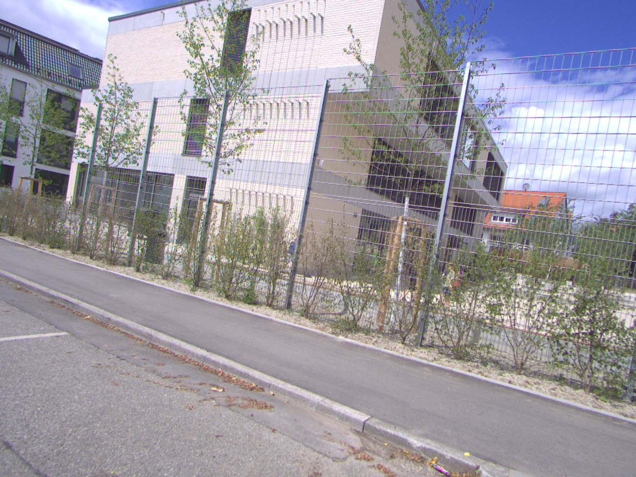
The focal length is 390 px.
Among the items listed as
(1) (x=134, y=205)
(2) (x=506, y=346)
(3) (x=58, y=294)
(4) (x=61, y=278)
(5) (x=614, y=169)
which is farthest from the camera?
(1) (x=134, y=205)

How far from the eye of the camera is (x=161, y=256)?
9.26 m

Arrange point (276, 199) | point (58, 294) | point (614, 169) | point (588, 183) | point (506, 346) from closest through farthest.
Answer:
point (614, 169), point (588, 183), point (506, 346), point (58, 294), point (276, 199)

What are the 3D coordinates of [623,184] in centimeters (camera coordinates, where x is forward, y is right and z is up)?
(453, 364, 62)

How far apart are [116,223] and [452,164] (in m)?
7.93

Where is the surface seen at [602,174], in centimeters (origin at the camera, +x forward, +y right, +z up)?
(459, 343, 74)

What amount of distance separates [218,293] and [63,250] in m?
6.44

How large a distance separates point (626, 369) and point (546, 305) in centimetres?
103

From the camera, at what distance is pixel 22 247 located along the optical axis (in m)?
11.6

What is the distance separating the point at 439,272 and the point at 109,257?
845cm

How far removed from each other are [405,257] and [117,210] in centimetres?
759

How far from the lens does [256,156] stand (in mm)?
16632

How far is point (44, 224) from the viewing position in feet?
37.4

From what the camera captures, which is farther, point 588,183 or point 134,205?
point 134,205

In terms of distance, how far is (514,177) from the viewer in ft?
17.0

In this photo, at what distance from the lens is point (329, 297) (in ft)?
21.8

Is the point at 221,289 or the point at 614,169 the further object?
the point at 221,289

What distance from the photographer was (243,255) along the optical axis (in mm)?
7649

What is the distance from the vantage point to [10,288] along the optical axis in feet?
23.4

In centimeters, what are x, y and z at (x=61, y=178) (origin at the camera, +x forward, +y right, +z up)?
(3500, -2212, 498)

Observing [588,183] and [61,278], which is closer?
[588,183]

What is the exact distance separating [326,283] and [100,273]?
222 inches

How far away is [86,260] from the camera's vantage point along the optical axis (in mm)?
10374
